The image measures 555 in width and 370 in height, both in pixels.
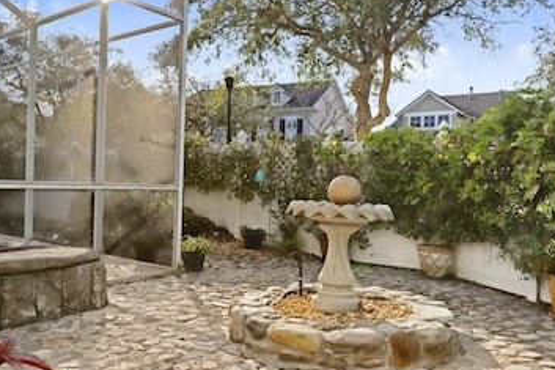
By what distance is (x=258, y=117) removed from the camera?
783 inches

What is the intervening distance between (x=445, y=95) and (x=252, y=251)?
20.8 meters

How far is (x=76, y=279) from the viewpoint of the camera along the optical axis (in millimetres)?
4578

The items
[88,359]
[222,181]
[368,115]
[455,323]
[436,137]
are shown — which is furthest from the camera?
[368,115]

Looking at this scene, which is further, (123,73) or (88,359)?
(123,73)

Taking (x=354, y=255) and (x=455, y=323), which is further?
(x=354, y=255)

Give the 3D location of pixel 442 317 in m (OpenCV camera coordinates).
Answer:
(1.22, 0.97, 3.78)

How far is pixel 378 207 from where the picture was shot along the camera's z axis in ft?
12.6

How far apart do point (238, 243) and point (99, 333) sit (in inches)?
185

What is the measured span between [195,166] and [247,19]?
4.13 m

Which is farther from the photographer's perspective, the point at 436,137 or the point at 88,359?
the point at 436,137

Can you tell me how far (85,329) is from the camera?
4.09 m

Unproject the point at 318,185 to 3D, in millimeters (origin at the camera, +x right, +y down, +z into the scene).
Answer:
(622, 1, 7755)

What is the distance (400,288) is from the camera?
566cm

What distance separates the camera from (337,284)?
394cm

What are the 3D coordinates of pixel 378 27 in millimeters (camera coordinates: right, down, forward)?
(2137, -3318, 10907)

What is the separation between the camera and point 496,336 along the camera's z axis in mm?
4114

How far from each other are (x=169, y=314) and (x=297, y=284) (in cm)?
117

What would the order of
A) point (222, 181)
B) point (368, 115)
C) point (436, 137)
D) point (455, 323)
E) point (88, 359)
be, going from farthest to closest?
point (368, 115)
point (222, 181)
point (436, 137)
point (455, 323)
point (88, 359)

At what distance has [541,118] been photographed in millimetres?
4931

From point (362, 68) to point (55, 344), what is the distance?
30.9 feet

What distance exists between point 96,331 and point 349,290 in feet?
6.49

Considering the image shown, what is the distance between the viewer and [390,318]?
3.75 metres
